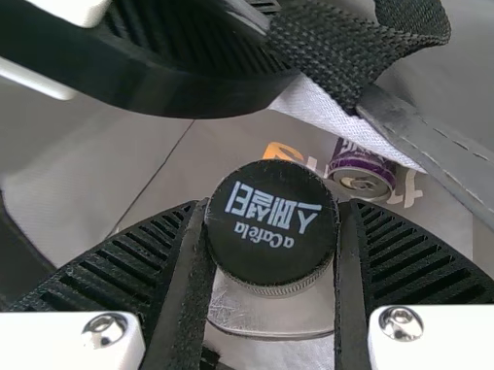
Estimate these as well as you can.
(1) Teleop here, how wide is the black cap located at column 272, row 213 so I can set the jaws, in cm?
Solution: Best guess: 4cm.
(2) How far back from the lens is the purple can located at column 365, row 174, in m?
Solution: Maybe 0.29m.
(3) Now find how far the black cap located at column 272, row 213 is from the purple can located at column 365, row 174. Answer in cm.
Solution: ~19cm
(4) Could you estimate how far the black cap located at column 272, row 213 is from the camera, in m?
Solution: I'd estimate 0.11m.
